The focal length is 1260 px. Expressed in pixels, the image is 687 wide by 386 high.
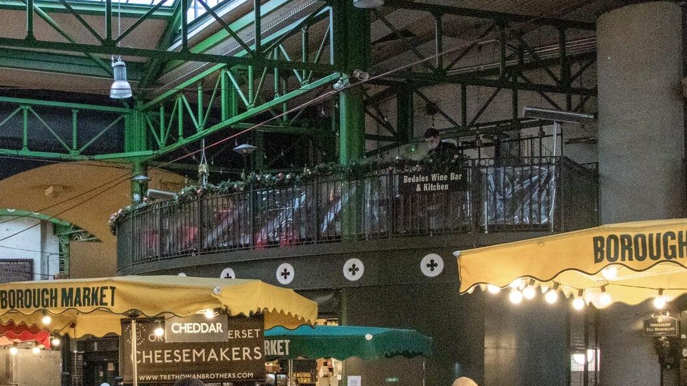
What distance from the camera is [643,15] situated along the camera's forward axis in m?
17.7

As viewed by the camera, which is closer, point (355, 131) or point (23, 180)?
point (355, 131)

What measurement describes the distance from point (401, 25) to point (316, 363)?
244 inches

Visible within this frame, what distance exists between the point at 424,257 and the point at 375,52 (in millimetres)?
6751

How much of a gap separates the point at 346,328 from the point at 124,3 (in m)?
12.3

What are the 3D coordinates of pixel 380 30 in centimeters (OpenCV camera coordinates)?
(65, -293, 2312)

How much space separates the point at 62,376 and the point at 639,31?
15.0 m

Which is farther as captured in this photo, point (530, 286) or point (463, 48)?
point (463, 48)

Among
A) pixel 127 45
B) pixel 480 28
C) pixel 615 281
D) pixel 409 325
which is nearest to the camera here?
pixel 615 281

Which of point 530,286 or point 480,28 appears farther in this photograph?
point 480,28

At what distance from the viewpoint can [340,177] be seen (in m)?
18.9

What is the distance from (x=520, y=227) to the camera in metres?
17.9

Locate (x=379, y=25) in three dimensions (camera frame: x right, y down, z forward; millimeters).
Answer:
(625, -2995, 22902)

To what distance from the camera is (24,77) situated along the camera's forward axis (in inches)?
1067

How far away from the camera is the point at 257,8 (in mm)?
18761

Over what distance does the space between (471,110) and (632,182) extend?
7636 millimetres

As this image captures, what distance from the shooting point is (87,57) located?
88.3 ft

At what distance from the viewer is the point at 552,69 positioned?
2384 cm

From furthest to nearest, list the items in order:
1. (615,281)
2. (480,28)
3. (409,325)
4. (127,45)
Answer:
(127,45) → (480,28) → (409,325) → (615,281)

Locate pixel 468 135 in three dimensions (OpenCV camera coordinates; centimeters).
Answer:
(230, -106, 2381)

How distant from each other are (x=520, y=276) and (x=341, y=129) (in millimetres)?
11532

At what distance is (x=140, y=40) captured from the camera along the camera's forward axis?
2679cm

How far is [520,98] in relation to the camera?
24.0 metres
